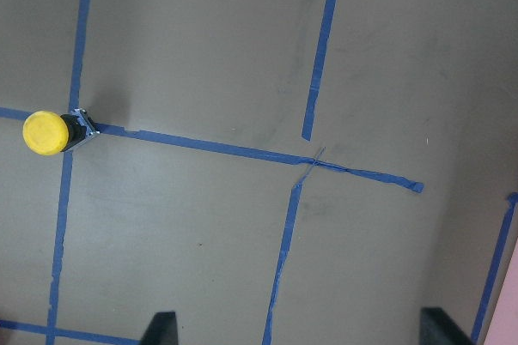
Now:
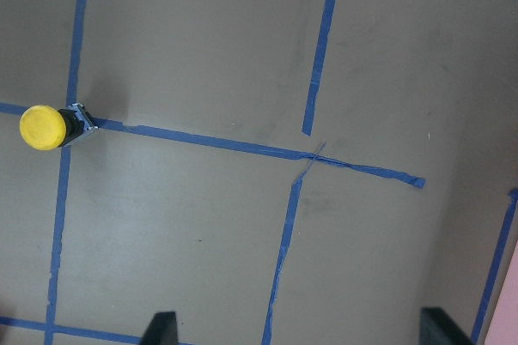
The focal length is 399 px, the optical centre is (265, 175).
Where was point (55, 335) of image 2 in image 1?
[56, 338]
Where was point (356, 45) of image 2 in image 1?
[355, 52]
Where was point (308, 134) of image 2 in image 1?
[308, 139]
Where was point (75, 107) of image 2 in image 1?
[77, 112]
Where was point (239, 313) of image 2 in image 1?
[239, 317]
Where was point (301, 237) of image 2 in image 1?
[301, 241]
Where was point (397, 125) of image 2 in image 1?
[395, 130]
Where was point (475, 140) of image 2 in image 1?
[473, 145]
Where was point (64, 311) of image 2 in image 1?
[66, 315]
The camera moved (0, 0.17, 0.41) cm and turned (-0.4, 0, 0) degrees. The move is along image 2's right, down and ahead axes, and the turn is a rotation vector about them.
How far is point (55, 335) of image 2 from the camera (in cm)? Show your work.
Match in image 1: (56, 338)
Lens distortion: small
Without the rotation = (56, 338) rotated by (0.4, 0, 0) degrees = (57, 335)
Disparity in x = 57 - 55 = 2 px, too small to triangulate
Estimated depth ≈ 44.7 cm
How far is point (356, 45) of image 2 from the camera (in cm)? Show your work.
Match in image 1: (355, 52)
Lens distortion: small
Without the rotation = (355, 52) rotated by (0.4, 0, 0) degrees = (355, 49)
Disparity in y = 49 - 45 = 4 px, too small to triangulate
Estimated depth ≈ 40.3 cm
